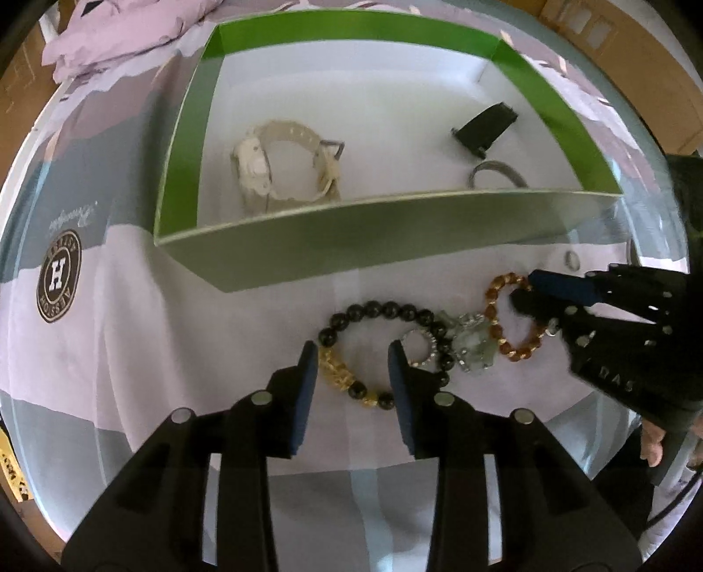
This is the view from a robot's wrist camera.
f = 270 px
Q1. What distance is point 389,331 from the camera at? Reply in plain English.
A1. Point 389,331 lies at roughly 145 mm from the camera.

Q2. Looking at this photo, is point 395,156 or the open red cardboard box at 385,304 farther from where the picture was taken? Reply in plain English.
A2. The camera can't see the open red cardboard box from here.

Q3. Point to the green box, then give the depth in mm.
A3. 307,246, 107 mm

